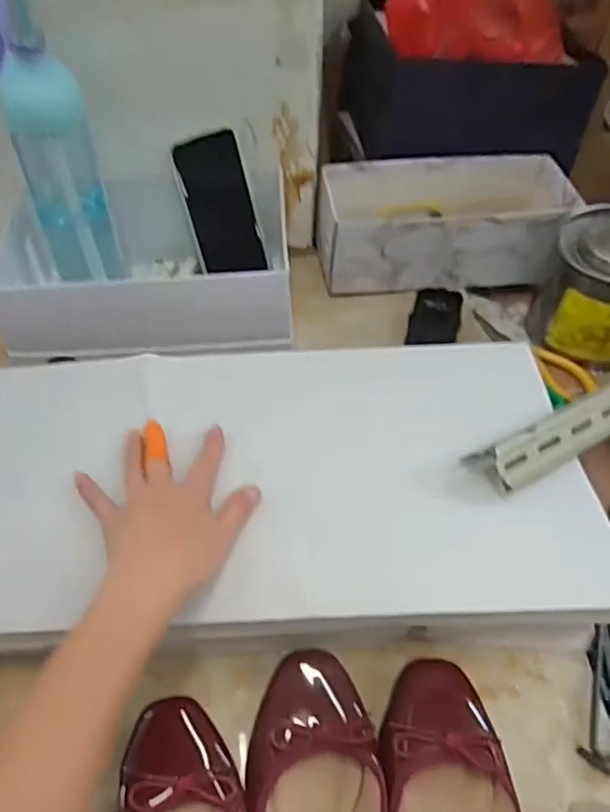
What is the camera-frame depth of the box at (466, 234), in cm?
72.2
